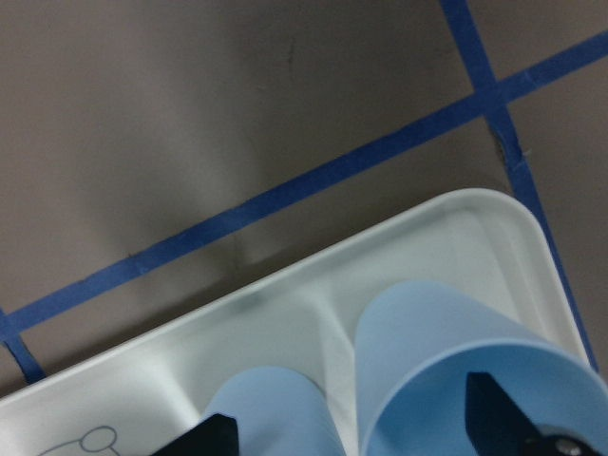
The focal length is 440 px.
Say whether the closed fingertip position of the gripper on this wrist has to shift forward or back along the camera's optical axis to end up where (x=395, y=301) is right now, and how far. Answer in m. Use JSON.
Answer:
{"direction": "forward", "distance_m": 0.036}

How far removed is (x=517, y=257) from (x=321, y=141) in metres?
0.103

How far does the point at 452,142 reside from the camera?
0.192m

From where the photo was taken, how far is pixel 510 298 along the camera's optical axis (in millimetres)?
205

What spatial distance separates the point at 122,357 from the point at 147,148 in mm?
96

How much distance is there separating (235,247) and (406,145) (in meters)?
0.088

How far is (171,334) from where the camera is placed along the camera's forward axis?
0.201 meters

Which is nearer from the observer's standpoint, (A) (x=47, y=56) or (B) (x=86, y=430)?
(A) (x=47, y=56)

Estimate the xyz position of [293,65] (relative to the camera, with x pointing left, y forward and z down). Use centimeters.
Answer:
(0.6, 18.3, -6.9)

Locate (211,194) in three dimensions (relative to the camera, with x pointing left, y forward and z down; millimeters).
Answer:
(42, 193, -16)

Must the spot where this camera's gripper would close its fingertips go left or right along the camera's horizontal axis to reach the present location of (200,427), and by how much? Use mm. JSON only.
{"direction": "left", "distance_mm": 43}

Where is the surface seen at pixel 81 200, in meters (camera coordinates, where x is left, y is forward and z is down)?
(0.098, 0.192, -0.013)

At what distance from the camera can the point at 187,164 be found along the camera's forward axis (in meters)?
0.190

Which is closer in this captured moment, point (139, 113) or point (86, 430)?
point (139, 113)

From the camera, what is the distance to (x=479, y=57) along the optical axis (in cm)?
18.5

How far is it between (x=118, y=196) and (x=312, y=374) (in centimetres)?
12.0

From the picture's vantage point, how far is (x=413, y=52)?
0.184 meters

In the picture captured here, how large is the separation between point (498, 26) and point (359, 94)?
6.4 cm

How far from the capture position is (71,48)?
179 millimetres

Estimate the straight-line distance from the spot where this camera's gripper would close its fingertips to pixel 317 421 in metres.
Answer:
0.027

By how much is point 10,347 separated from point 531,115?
0.257 meters

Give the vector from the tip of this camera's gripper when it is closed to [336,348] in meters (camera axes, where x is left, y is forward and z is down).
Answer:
(-0.002, 0.047, -0.002)

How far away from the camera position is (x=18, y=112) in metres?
0.184

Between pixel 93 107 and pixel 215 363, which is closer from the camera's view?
pixel 93 107

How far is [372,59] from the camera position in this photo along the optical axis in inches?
7.24
